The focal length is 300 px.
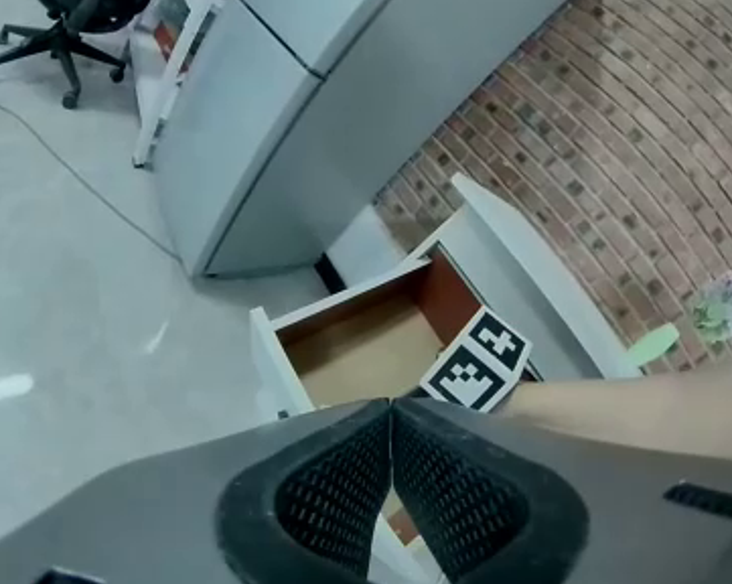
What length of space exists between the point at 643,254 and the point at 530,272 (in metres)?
0.710

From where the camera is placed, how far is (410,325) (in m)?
0.553

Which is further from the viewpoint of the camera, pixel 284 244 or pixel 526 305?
pixel 284 244

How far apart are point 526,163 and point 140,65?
1.700 m

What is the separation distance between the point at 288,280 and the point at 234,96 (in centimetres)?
69.9

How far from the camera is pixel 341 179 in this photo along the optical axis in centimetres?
87.7

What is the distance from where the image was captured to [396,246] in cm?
113.4

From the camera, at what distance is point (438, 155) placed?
0.999 meters

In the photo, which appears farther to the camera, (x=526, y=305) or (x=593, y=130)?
(x=593, y=130)

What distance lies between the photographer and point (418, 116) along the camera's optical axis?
2.624 feet

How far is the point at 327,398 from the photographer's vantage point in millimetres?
454

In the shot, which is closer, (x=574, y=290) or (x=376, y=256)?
(x=574, y=290)

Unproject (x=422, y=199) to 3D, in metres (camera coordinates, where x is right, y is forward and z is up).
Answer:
(0.206, 1.065, 0.336)

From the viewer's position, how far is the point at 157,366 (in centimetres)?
73.6

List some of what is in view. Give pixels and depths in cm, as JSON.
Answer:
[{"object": "red brick wall", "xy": [651, 120], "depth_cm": 59.0}]

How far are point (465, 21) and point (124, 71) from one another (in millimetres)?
1669

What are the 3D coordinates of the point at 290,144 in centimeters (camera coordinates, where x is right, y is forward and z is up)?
(-17.6, 64.0, 33.2)

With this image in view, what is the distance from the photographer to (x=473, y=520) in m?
0.070
